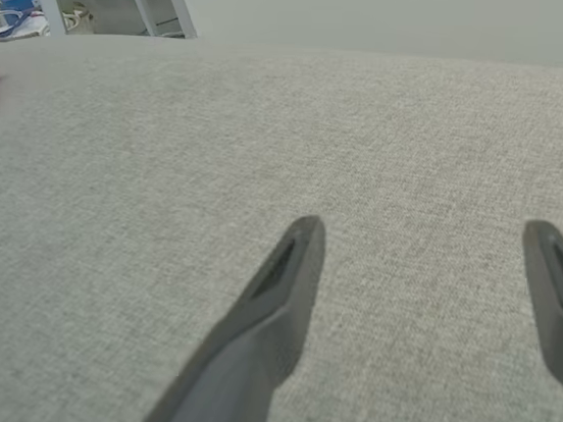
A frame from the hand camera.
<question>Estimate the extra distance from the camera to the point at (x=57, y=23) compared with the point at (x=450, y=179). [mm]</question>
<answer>1037</answer>
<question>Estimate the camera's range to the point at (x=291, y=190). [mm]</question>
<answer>198</answer>
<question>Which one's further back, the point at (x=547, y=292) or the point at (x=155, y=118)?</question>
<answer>point at (x=155, y=118)</answer>
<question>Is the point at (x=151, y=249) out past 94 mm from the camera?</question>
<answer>Yes.</answer>
